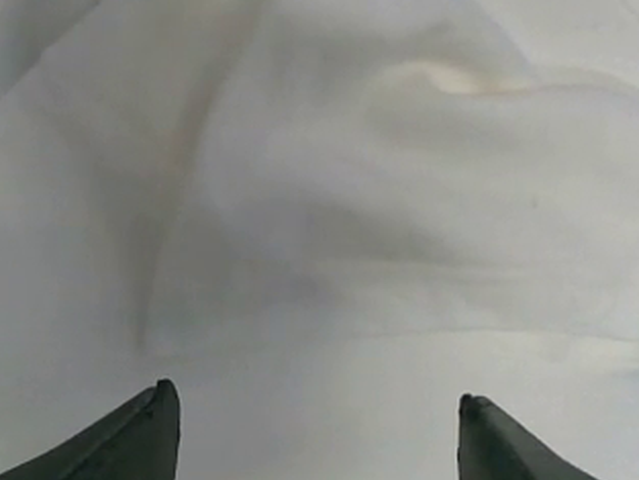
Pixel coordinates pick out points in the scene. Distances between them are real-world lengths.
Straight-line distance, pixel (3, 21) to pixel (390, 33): 8.9 cm.
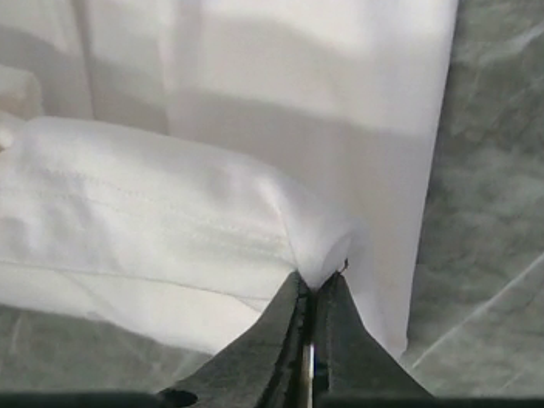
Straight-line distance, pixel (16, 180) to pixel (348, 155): 10.0 cm.
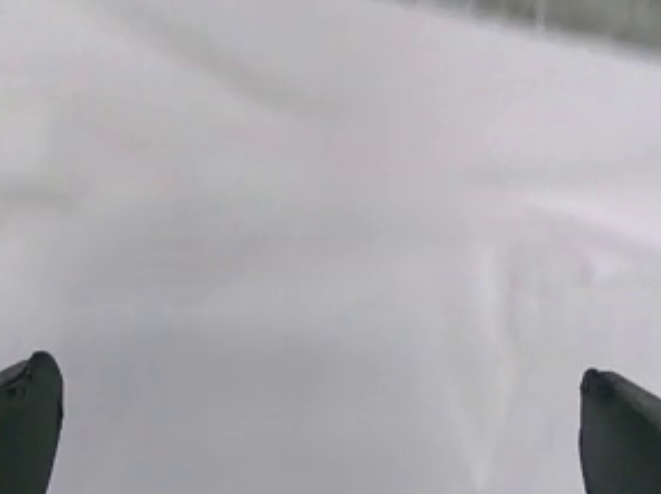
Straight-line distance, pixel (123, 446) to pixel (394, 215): 12.3 cm.
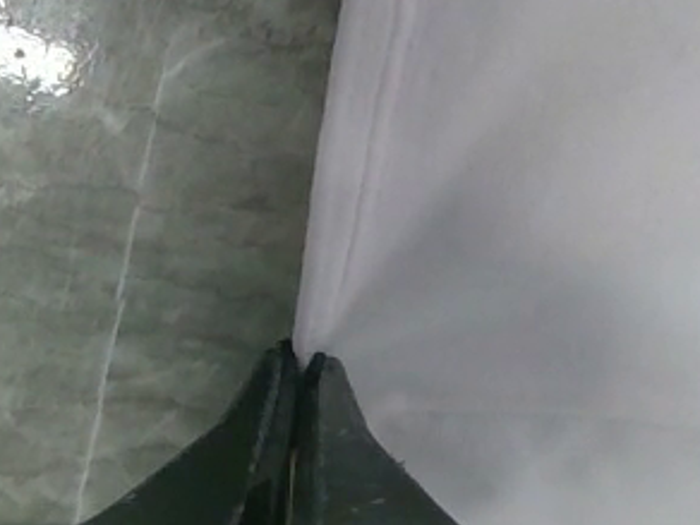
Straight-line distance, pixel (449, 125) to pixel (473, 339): 4.0 cm.
